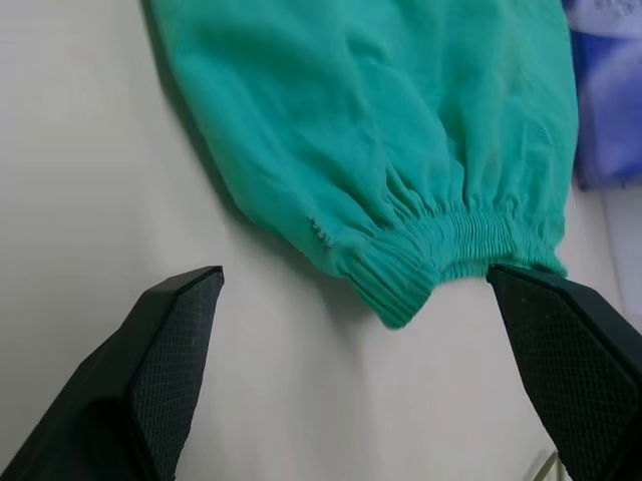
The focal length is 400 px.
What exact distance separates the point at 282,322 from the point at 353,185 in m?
0.049

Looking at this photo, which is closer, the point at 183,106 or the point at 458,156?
the point at 183,106

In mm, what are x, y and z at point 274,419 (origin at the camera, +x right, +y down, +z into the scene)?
(-13, 55, 120)

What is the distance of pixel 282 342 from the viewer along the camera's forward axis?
0.416ft

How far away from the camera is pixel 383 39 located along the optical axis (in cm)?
14.8

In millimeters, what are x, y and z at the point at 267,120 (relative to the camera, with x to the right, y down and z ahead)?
(-13, -33, 110)

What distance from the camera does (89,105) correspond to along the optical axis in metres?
0.097

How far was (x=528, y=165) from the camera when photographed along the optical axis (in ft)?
0.708

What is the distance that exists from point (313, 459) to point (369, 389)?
0.116ft

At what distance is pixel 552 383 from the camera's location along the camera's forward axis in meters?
0.074

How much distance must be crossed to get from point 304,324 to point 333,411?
0.034 metres

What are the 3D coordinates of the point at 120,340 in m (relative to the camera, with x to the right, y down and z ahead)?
(-0.032, 0.016, 0.064)

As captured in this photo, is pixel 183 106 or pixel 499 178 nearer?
pixel 183 106

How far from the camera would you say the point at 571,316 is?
0.225 ft

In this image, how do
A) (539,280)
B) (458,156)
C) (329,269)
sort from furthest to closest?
(458,156) > (329,269) > (539,280)

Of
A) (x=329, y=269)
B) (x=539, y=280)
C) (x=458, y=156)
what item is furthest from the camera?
(x=458, y=156)

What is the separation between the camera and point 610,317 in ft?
0.219

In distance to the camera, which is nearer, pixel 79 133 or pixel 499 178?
pixel 79 133

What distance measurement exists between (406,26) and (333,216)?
98 millimetres

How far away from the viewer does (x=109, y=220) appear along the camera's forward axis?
0.313 ft

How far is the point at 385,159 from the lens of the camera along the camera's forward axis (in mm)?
132
